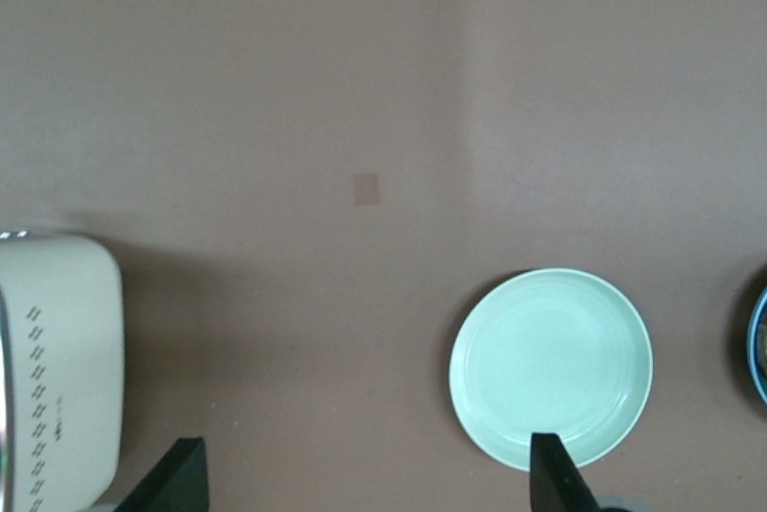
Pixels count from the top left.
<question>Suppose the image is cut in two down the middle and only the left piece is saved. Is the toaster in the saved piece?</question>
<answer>Yes.</answer>
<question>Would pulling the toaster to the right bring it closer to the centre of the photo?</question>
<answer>Yes.</answer>
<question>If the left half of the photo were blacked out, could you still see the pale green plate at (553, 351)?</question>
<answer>Yes.</answer>
